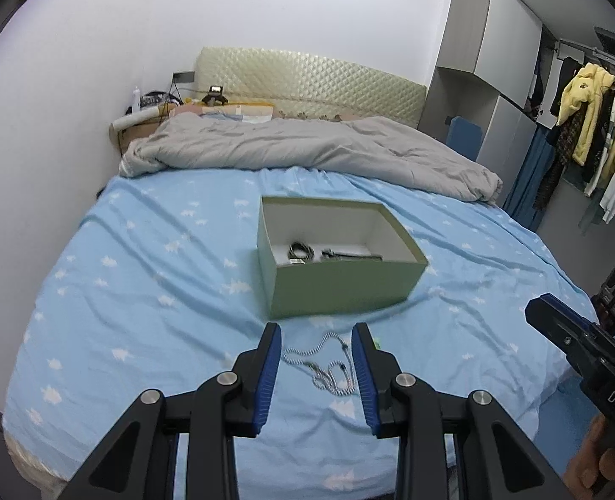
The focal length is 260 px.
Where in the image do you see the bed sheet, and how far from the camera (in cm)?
(157, 281), 37.7 cm

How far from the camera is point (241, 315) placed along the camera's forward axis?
13.99 inches

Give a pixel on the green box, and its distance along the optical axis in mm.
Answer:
[344, 289], 363 mm

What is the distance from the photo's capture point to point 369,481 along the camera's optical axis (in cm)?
20.4

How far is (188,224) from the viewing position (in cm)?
51.2

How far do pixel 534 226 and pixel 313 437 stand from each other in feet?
8.926

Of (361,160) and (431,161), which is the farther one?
(431,161)

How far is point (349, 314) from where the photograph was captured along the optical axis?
0.397 m

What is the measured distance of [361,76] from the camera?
157.7cm

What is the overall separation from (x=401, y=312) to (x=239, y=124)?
115.0 cm

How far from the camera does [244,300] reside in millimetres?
384

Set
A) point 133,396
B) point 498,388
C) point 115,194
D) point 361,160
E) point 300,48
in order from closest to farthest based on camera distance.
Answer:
point 133,396 < point 498,388 < point 115,194 < point 361,160 < point 300,48

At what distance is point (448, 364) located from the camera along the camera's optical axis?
0.334m

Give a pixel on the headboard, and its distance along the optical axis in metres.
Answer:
(310, 81), 1.562 metres

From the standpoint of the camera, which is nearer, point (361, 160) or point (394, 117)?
point (361, 160)

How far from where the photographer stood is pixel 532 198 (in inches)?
69.62

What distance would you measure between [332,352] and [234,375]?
0.293 m

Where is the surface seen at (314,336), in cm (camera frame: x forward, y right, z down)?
(35.4, 0.9, 12.1)

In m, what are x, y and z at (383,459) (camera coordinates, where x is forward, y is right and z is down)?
(0.221, 0.087, 0.243)

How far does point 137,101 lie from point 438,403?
6.037 feet

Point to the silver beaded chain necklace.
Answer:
[325,368]
